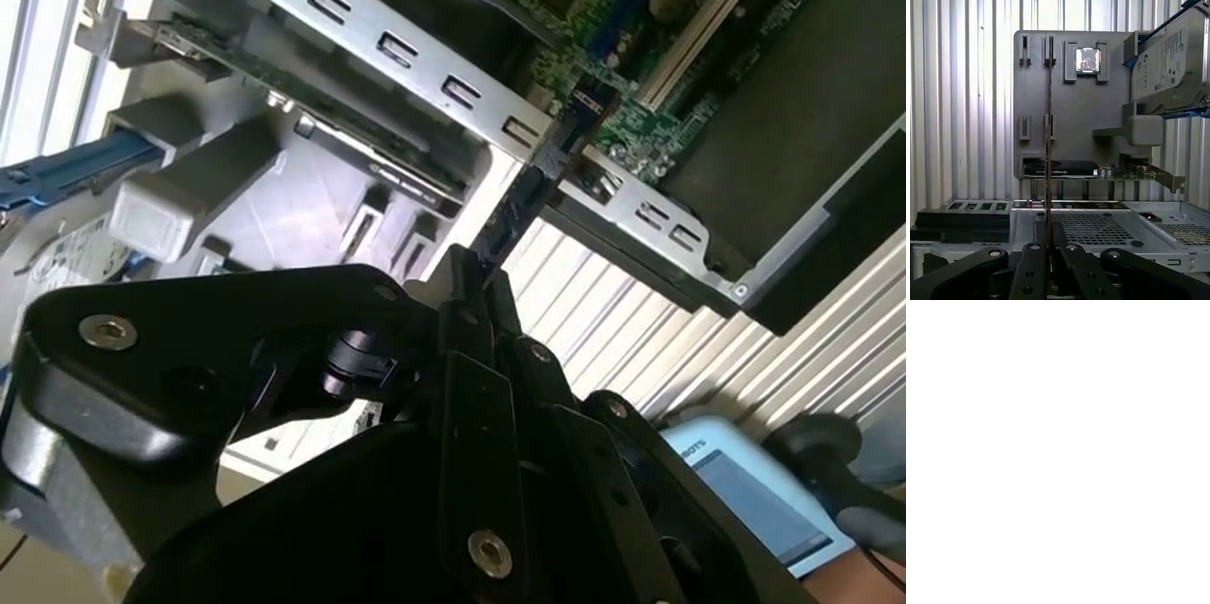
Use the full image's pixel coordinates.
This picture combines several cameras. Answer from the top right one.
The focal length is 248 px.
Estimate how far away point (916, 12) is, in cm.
35.2
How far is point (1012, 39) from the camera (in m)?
0.359
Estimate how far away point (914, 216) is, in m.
0.367
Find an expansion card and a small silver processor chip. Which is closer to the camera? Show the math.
Expansion card: at (1080, 170), depth ≈ 29.4 cm
Small silver processor chip: at (1087, 60), depth ≈ 34.5 cm
Compare the depths: 29.4 < 34.5
Closer: expansion card
